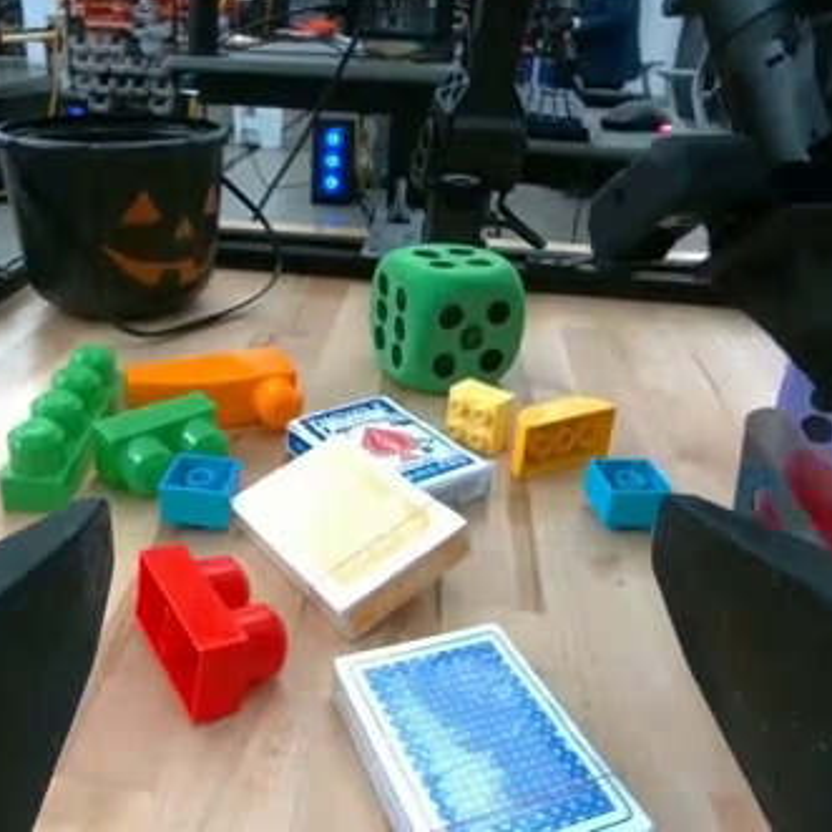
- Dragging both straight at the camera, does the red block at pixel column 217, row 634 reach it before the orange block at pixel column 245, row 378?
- Yes
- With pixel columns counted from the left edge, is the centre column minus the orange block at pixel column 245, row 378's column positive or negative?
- Positive
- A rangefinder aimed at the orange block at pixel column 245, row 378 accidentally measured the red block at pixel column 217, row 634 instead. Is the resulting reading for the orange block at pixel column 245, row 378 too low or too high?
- Too low
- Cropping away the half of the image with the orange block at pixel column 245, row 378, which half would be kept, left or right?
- Right
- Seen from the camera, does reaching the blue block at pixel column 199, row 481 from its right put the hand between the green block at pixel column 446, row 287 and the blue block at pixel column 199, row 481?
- Yes
